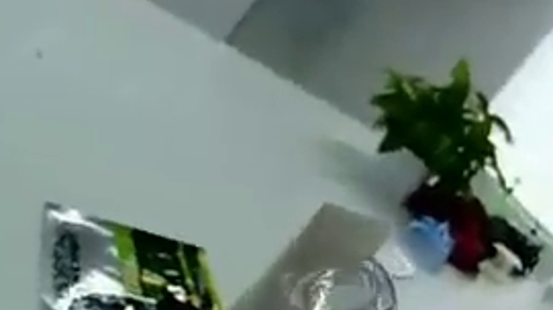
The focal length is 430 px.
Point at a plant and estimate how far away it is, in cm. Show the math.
Location: (445, 123)
Edges: (435, 87), (454, 193)
Span in pixels = √((454 - 435)² + (193 - 87)²) = 108 px
Real span ≈ 26.5 cm
Distance from the camera = focal length × real span / span in pixels = 430 × 26.5 / 108 = 105.5 cm
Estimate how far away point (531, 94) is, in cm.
222.4
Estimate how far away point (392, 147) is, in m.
0.97
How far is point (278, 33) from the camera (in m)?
3.24
